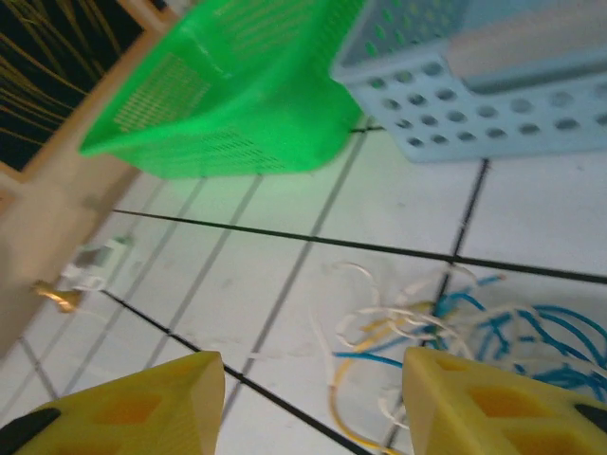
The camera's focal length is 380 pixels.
Question: Project the fingertip-to-green basket at column 237, row 104 vector onto the approach axis: how long is it? I need it in centimeters. Just the number.
Answer: 15.3

Question: The green basket at column 237, row 104, left or right of the fingertips, and how much? I need it in centimeters. Just the number. Positive means right.
Answer: -4.0

Question: Determine the vertical component, in the gripper camera image, of the green basket at column 237, row 104's offset from the gripper's pointing line. I need it in centimeters. Just the number. Positive means down.
Answer: -4.2

